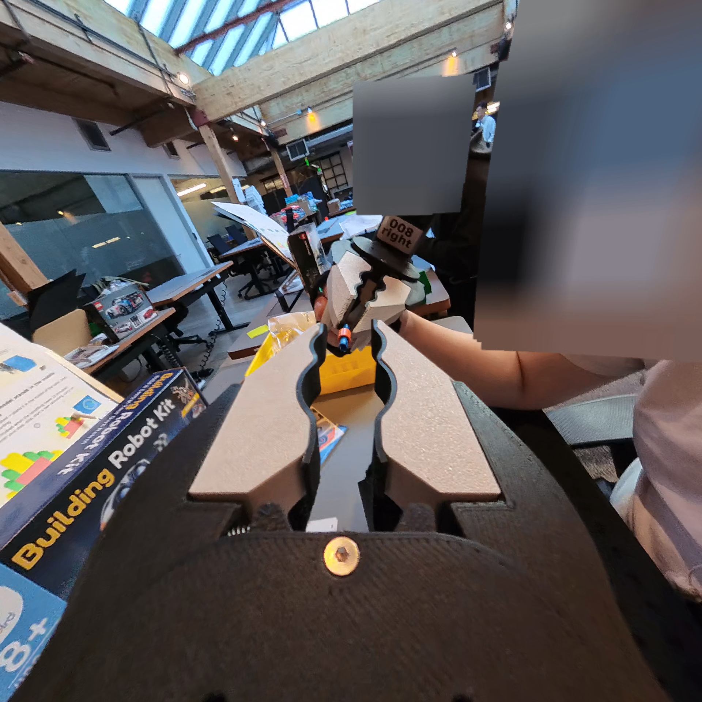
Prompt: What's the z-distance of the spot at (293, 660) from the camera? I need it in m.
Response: 0.040 meters.

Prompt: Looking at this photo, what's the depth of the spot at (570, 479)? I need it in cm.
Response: 34.5 centimeters.

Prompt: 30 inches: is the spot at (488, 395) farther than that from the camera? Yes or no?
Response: No.

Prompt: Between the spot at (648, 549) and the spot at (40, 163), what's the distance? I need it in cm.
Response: 626.5 centimeters.

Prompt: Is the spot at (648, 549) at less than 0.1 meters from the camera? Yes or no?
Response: No.

